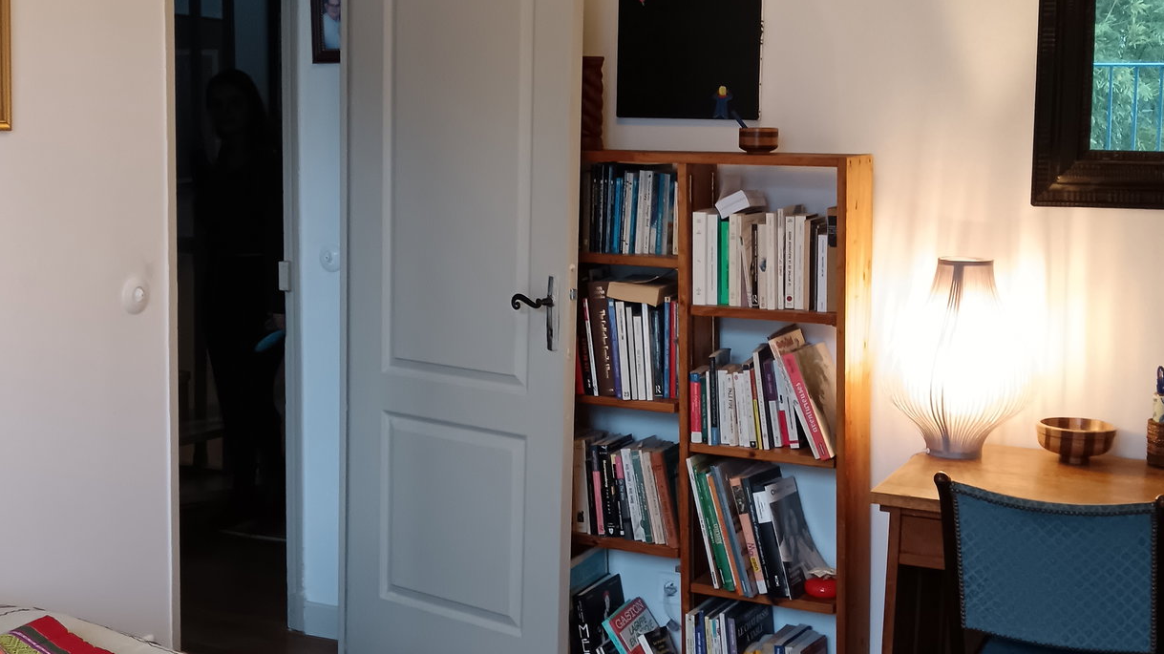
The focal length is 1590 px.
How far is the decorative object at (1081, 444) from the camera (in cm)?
355.5
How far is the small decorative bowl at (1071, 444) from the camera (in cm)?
355.5
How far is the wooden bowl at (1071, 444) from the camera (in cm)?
355.5
